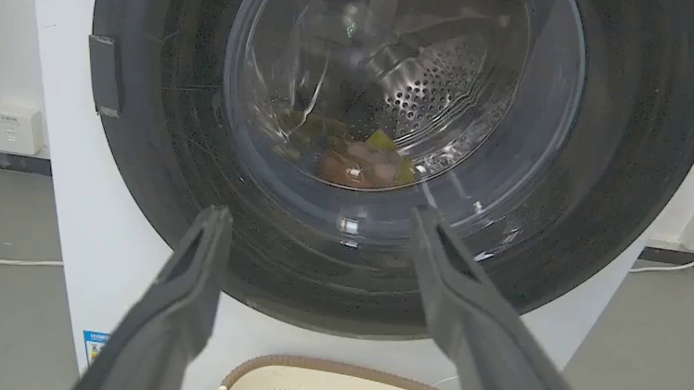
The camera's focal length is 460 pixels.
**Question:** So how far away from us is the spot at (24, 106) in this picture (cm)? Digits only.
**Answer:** 92.2

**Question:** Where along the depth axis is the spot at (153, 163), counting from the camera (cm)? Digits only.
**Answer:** 38.3

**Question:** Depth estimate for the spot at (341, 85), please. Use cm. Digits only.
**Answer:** 43.1

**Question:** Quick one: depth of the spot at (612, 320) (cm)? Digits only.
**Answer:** 96.7

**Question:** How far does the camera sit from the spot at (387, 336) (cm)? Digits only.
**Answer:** 48.1

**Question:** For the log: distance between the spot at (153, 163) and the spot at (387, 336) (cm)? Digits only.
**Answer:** 29.0

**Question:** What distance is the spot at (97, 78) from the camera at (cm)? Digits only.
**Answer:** 33.8

